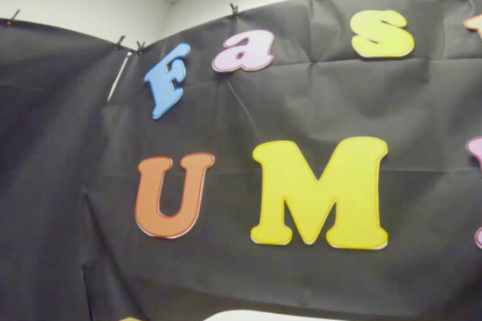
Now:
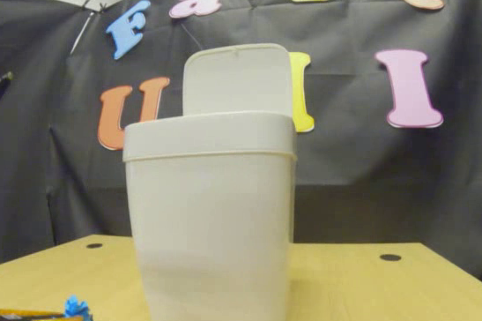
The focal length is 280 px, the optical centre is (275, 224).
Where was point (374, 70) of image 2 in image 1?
[465, 165]
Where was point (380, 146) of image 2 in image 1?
[462, 272]
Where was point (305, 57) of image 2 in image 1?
[380, 145]
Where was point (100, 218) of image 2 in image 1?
[139, 307]
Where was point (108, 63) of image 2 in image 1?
[147, 123]
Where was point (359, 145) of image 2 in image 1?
[438, 270]
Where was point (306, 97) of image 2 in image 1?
[380, 203]
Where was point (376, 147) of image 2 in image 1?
[458, 273]
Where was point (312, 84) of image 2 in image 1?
[388, 184]
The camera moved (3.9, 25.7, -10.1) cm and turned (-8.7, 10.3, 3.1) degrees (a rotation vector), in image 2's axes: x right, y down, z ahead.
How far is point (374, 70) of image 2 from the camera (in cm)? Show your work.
In image 1: (465, 165)
Lens distortion: too large to triangulate
Depth ~ 68.3 cm
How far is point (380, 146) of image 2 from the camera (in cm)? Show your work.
In image 1: (462, 272)
Lens distortion: too large to triangulate
Depth ~ 71.8 cm
